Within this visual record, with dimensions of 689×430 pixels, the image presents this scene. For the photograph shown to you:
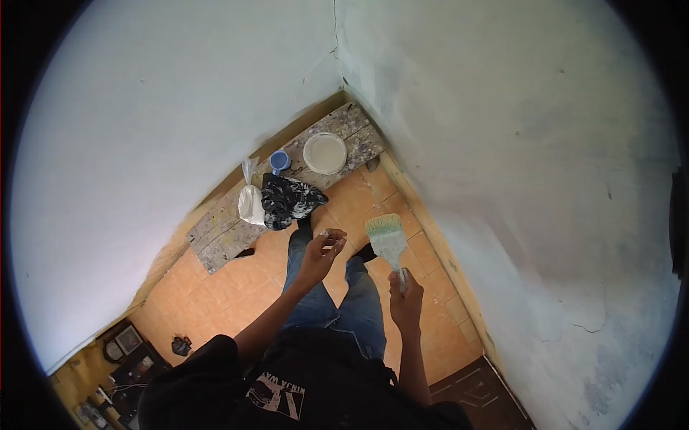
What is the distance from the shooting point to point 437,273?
4.564ft

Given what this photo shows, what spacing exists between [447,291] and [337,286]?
78.4 centimetres

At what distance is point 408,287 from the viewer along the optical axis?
0.41m

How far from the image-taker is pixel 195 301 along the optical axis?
4.882 ft

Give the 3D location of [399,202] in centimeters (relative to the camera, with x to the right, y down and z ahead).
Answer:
(29.6, -12.3, 130.3)

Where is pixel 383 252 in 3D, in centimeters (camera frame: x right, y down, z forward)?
(6.5, 5.6, 42.7)

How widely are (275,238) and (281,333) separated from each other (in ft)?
3.17

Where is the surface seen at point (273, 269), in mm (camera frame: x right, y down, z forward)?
(-520, 313, 1425)

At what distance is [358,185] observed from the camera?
1.34 m

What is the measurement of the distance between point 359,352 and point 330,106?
97.5 cm

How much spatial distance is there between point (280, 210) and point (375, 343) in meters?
0.61

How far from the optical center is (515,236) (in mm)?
355

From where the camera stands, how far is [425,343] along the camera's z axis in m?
1.50

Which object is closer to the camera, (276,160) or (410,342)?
(410,342)

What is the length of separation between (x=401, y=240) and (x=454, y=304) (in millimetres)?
1353

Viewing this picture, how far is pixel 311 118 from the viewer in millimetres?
908

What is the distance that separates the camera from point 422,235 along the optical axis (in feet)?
4.49

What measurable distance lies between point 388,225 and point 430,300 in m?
1.27

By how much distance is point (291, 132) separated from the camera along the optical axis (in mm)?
928
